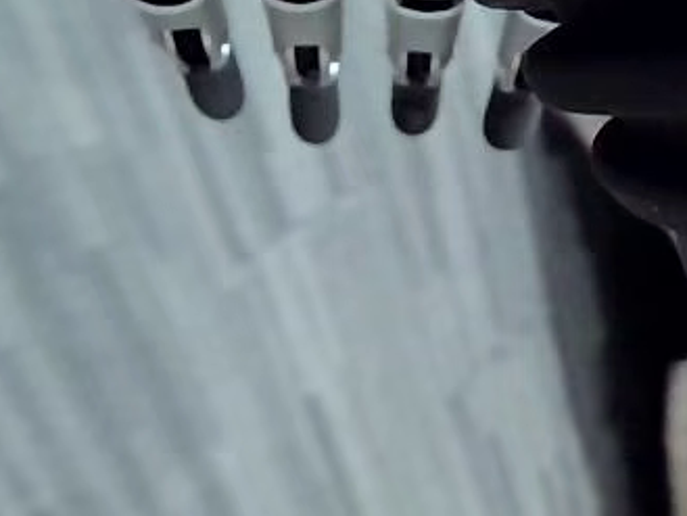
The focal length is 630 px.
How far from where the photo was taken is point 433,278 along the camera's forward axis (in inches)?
42.26

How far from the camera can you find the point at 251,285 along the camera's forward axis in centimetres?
80.6

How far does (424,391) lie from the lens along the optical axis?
107.2 centimetres

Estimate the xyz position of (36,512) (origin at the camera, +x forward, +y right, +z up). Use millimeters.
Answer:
(636, -297, -247)

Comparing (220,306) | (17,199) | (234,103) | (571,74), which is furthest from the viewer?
(220,306)

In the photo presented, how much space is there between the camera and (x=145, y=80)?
69.0cm

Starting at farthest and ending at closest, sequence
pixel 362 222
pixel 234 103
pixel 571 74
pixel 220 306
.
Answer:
1. pixel 362 222
2. pixel 220 306
3. pixel 234 103
4. pixel 571 74

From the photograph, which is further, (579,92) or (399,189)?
(399,189)

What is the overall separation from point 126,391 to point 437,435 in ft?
1.95

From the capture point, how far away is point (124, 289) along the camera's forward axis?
0.69m

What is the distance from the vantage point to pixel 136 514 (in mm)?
713

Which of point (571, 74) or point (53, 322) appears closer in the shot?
point (571, 74)

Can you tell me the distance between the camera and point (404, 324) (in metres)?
1.02

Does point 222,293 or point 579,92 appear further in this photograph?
point 222,293

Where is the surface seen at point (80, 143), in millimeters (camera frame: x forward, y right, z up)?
(645, -263, 115)

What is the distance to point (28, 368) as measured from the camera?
623mm

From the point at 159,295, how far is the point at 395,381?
1.457 feet

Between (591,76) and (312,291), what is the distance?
82.7 centimetres

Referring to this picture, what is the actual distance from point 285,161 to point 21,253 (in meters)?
0.34

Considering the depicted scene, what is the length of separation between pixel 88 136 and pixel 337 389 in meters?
0.48

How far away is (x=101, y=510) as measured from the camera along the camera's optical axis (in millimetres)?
683

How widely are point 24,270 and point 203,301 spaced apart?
0.20m

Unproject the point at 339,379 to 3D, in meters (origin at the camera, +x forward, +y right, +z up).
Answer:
(0.925, -0.005, -0.178)
